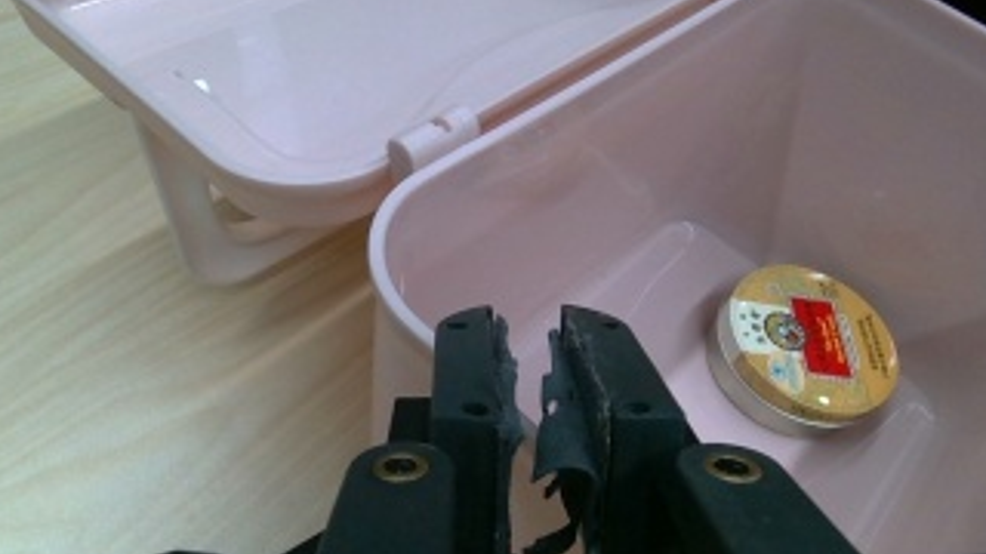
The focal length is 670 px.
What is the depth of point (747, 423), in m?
0.27
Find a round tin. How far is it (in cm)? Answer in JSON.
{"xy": [805, 355], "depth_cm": 25.7}
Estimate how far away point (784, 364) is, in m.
0.25
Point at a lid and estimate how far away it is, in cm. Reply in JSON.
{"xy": [291, 63], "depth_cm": 20.7}
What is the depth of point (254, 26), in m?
0.22
